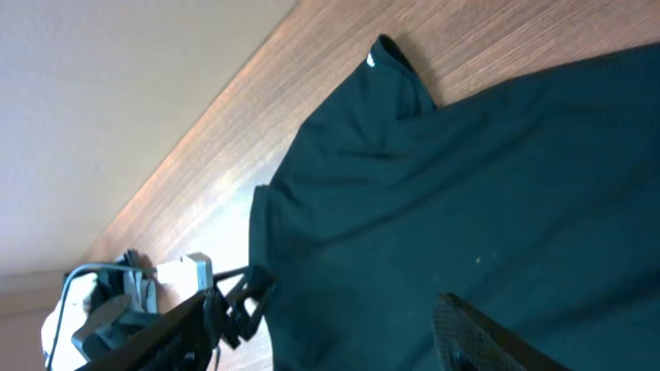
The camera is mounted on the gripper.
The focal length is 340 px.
> Distance of the black fabric near x=482, y=199 from the lens in centimetres?
34.3
> Left or right of the gripper: the black fabric near x=482, y=199?
right
